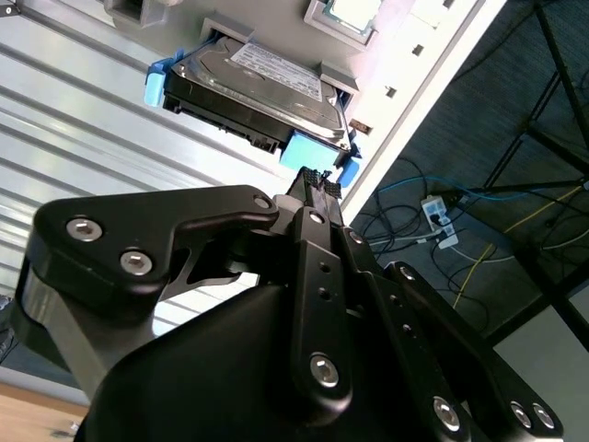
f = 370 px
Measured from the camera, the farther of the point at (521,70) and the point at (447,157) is the point at (447,157).
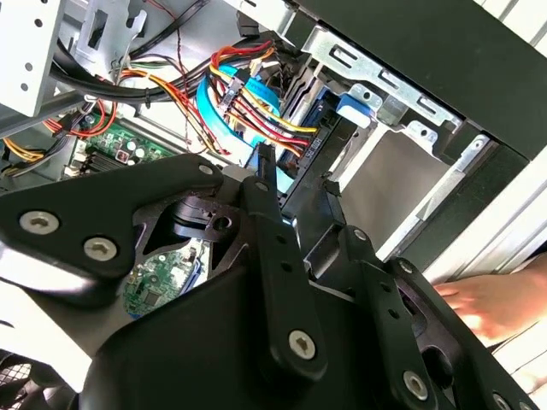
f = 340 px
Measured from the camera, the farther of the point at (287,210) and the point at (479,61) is the point at (287,210).
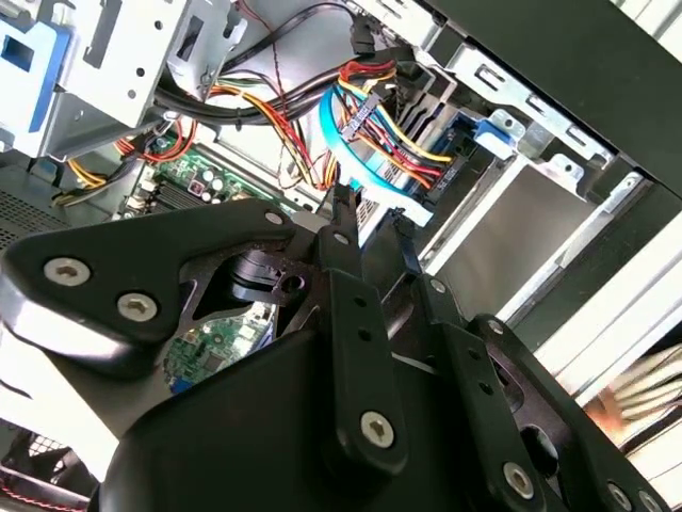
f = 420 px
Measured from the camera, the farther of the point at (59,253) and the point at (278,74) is the point at (278,74).
